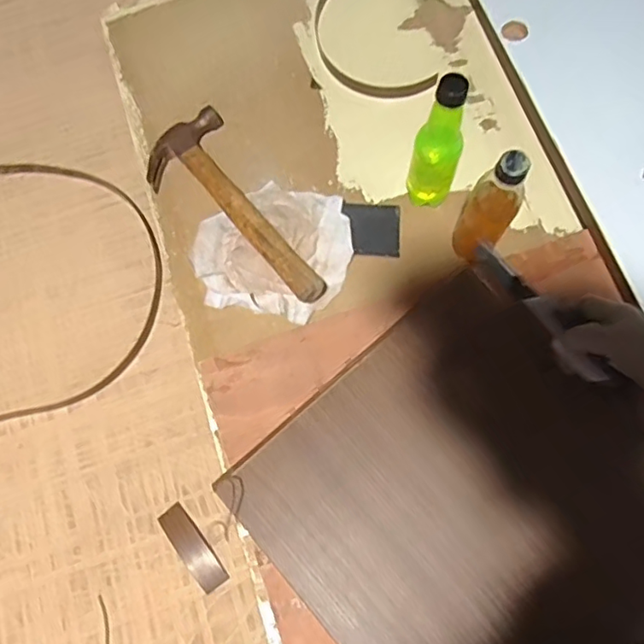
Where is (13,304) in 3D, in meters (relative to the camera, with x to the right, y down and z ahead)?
(-0.393, -0.022, 0.714)

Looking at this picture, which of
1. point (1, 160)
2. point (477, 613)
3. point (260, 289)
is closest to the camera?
point (477, 613)

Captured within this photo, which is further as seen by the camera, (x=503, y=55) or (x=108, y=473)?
(x=503, y=55)

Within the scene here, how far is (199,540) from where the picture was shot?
613 millimetres

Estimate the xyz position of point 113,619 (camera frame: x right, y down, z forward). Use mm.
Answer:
(-225, 321, 594)

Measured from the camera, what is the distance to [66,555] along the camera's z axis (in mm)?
618

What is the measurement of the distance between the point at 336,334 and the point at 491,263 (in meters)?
0.196

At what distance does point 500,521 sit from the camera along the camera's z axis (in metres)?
0.569

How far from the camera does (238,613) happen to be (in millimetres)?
595

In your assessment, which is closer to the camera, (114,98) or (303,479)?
(303,479)

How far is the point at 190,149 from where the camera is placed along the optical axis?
29.15 inches

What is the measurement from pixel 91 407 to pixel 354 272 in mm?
362

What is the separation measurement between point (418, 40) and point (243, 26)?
0.256 metres

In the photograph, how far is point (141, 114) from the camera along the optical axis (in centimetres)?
79.7

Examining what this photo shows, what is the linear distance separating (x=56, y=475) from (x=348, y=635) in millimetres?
375

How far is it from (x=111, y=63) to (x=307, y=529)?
0.702m

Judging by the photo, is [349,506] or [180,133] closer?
[349,506]

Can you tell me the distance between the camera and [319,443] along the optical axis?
60.1cm

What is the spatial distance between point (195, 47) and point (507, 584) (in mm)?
805

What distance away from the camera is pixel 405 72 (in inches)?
31.54

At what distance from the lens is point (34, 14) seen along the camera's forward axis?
867 mm

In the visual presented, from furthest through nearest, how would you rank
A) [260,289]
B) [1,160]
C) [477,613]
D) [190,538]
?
[1,160] > [260,289] > [190,538] > [477,613]

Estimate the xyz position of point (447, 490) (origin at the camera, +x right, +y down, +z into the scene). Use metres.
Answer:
(0.132, 0.177, 0.582)
